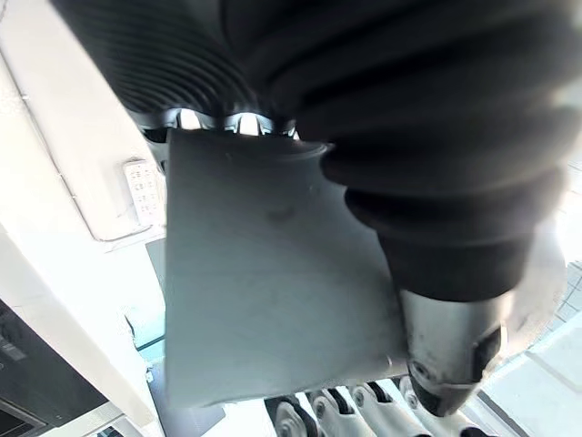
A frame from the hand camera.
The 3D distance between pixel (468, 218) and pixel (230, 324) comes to 6 cm.
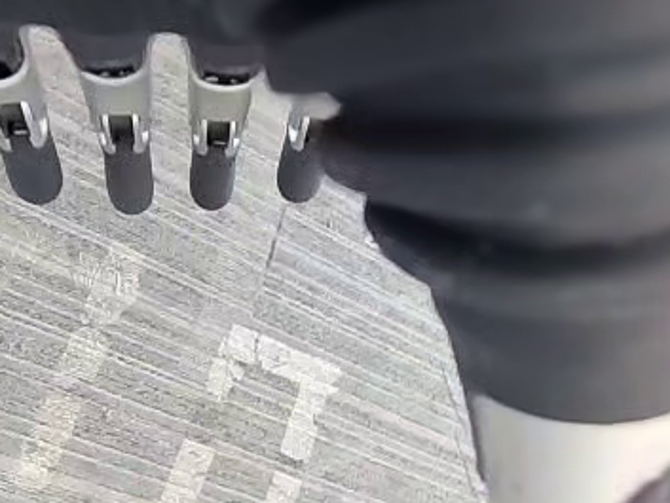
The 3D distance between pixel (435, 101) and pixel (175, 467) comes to 56 cm.
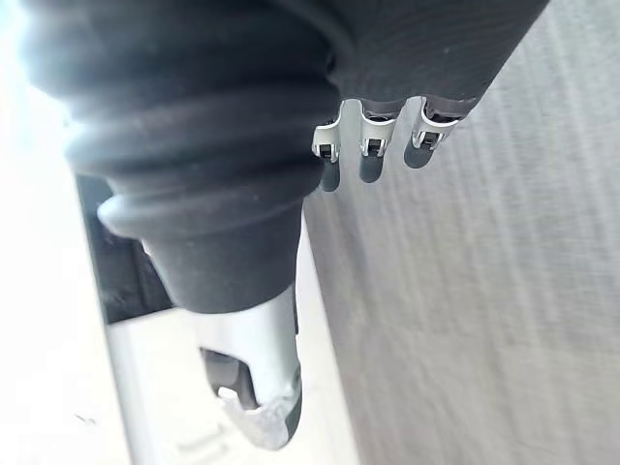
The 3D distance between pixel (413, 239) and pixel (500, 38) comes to 62 cm.
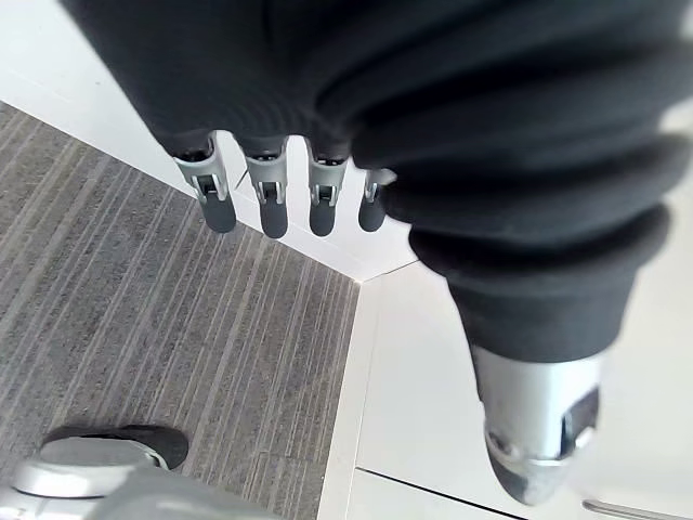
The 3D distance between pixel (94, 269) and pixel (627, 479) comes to 72 cm.
